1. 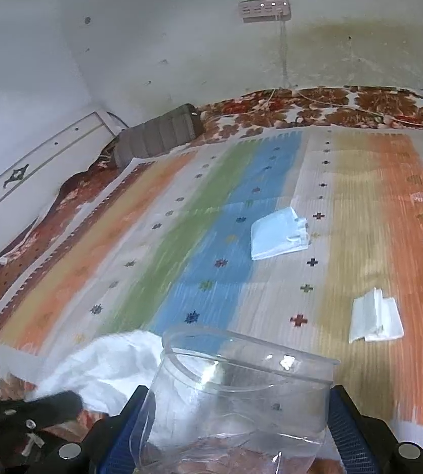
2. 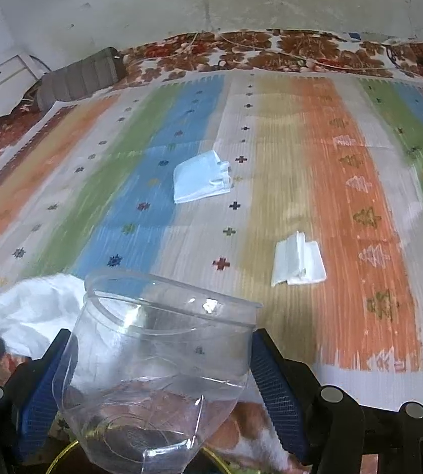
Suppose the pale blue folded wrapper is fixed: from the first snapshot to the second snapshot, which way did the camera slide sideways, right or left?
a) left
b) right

b

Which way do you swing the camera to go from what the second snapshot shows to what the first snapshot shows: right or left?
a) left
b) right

a

